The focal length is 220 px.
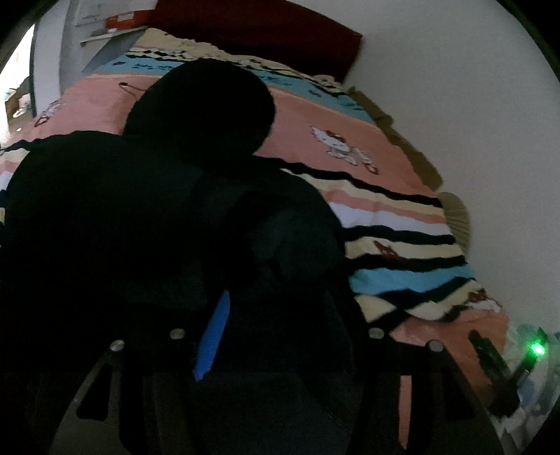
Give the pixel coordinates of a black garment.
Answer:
(151, 224)

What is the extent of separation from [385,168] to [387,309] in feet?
1.920

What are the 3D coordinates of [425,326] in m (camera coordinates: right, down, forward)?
(0.277, 0.170, 0.308)

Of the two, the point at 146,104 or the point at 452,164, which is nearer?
the point at 146,104

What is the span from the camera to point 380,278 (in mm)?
316

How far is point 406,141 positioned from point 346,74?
884 mm

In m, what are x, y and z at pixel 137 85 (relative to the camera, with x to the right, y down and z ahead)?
(-0.469, -0.499, 0.469)

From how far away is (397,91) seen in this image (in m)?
0.858

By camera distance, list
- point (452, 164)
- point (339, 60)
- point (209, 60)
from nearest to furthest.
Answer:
point (209, 60) < point (452, 164) < point (339, 60)

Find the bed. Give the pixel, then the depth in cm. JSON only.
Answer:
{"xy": [402, 224], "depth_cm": 50.2}

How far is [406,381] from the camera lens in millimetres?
212

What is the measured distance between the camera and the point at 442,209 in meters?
0.606

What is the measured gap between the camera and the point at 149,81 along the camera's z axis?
0.514m

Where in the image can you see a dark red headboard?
(259, 31)

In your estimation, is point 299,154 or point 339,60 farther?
point 339,60

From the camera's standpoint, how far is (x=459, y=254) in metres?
0.502

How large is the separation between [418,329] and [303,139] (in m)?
0.562

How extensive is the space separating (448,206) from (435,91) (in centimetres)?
57.4

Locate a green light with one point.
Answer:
(535, 349)

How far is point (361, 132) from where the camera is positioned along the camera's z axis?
0.836 meters

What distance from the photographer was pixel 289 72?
999 mm
